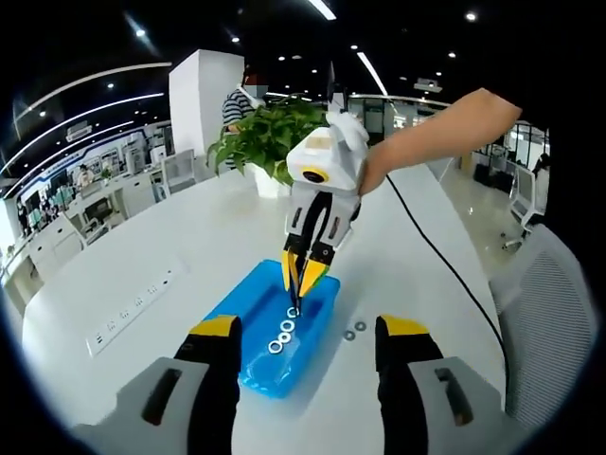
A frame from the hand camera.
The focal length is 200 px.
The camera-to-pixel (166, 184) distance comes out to one hundred eighty-five centimetres.
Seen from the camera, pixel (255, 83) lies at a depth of one hundred fifteen centimetres.
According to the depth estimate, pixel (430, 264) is thirty-three centimetres from the camera.
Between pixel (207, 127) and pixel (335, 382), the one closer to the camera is pixel (335, 382).
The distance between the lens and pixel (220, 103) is two hundred fifty-four centimetres.
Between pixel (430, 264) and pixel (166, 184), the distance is two hundred forty-seven centimetres.
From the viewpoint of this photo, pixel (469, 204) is two hundred forty-five centimetres away.
